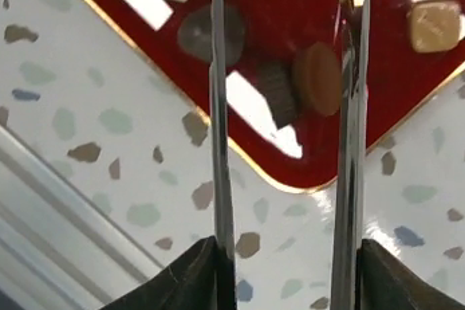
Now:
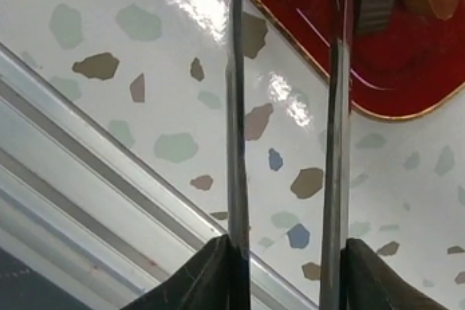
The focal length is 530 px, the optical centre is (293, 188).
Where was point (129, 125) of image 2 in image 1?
[108, 197]
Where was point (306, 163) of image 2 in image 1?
[245, 228]
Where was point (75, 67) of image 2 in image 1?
[69, 153]
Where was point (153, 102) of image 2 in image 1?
[126, 179]
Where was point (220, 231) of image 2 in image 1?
hidden
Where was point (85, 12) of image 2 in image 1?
[77, 114]
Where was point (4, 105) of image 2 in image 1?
[17, 181]
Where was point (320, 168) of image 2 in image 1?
[257, 231]
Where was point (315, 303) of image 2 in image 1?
out of view
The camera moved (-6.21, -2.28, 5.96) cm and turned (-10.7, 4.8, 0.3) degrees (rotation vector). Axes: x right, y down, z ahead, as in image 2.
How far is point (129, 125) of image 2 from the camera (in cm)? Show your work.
Match in image 1: (108, 197)
Lens distortion: small
With the camera's turn undone = (108, 197) rotated by (10.7, -4.8, -0.3) degrees = (53, 97)
Parallax in x = 53 - 129 = -76 px
Pixels from centre = 53 - 293 = -240 px
Depth = (focal length × move right - pixels from centre × move ahead) / parallax = (530 × (-6.21) - (-240) × 5.96) / (-76) = (-3291.3 - (-1430.4)) / (-76) = -1860.9 / (-76) = 24.5 cm
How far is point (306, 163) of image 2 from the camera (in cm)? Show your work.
Match in image 1: (245, 228)
Lens distortion: small
With the camera's turn undone = (245, 228) rotated by (10.7, -4.8, -0.3) degrees = (199, 129)
Parallax in x = 199 - 306 = -107 px
Pixels from centre = 199 - 293 = -94 px
Depth = (focal length × move right - pixels from centre × move ahead) / parallax = (530 × (-6.21) - (-94) × 5.96) / (-107) = (-3291.3 - (-560.24)) / (-107) = -2731.06 / (-107) = 25.5 cm
